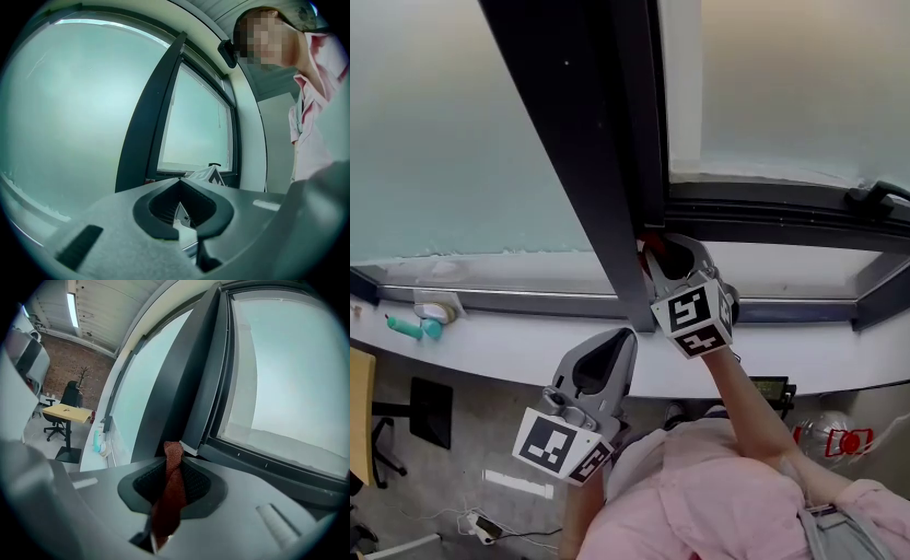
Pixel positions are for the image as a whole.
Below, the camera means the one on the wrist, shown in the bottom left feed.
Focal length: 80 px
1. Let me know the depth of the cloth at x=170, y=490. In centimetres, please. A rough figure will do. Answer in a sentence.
In camera coordinates, the cloth at x=170, y=490 has a depth of 8 centimetres.
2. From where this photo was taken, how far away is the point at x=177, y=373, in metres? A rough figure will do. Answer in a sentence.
In this image, the depth of the point at x=177, y=373 is roughly 0.12 metres.
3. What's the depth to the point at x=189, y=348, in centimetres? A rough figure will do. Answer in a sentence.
The estimated depth of the point at x=189, y=348 from the camera is 11 centimetres.
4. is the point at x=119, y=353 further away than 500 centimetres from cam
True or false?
false
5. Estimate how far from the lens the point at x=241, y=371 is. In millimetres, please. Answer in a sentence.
The depth of the point at x=241, y=371 is 149 millimetres.
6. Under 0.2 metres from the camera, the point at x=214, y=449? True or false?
true
